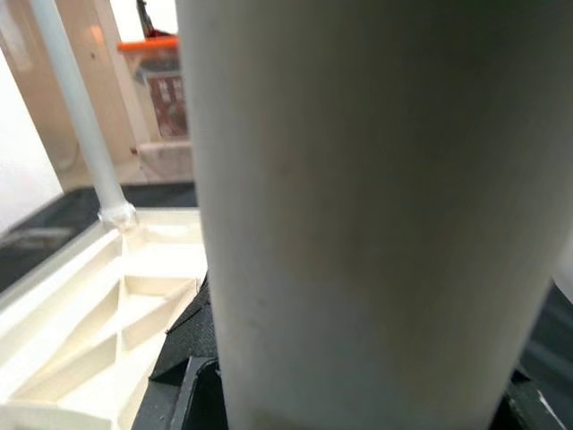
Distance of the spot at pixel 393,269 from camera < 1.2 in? no
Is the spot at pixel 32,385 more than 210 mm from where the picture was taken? yes
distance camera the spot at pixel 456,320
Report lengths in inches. The depth is 2.0 in.
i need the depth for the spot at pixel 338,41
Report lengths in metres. Around 0.041 m.
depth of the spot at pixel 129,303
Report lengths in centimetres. I'd estimate 39.7 cm.
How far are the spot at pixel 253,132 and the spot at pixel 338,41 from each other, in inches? Best guess: 0.6 in.
